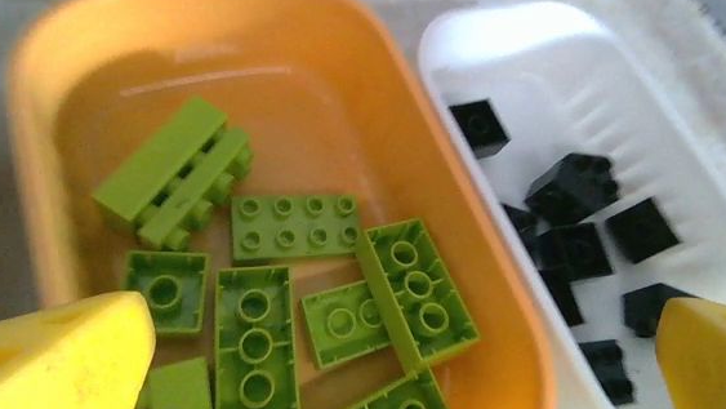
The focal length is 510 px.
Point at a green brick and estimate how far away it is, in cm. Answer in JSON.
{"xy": [344, 323], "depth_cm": 23.1}
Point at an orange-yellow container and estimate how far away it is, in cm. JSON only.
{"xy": [303, 69], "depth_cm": 29.9}
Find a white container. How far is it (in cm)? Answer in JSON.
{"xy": [559, 78], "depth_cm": 36.6}
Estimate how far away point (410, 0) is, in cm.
38.0
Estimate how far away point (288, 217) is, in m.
0.246
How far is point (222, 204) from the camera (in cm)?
24.7
